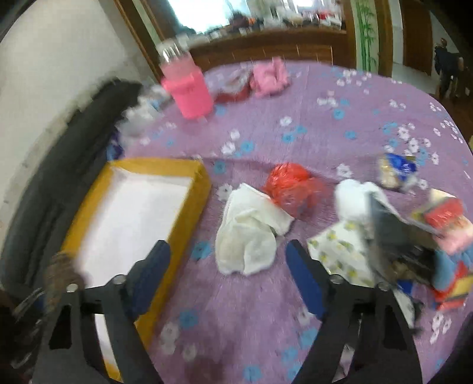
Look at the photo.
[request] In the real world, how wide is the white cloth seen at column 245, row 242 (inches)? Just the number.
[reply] 2.3
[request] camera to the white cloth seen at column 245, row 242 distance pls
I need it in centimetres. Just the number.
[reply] 16.5
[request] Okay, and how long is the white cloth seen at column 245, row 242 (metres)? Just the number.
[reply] 0.087
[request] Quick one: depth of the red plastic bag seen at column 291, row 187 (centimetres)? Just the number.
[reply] 17.2
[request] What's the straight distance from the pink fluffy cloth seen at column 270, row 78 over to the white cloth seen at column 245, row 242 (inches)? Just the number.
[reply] 13.7
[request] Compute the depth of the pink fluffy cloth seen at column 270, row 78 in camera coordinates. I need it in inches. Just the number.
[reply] 13.1
